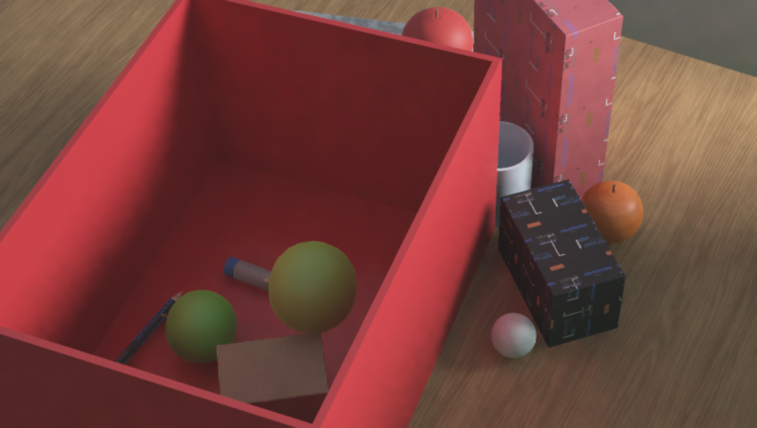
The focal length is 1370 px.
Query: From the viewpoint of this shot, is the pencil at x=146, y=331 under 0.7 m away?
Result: no
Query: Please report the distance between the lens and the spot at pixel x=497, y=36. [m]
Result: around 1.30 m
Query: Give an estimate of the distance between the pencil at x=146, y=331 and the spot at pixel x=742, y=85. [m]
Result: around 0.68 m
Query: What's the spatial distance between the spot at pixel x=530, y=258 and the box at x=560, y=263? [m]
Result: around 0.03 m
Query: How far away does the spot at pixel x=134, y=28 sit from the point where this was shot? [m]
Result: around 1.55 m
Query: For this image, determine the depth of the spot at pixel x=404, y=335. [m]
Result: around 1.08 m
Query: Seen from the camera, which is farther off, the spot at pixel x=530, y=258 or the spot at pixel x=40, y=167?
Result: the spot at pixel x=40, y=167
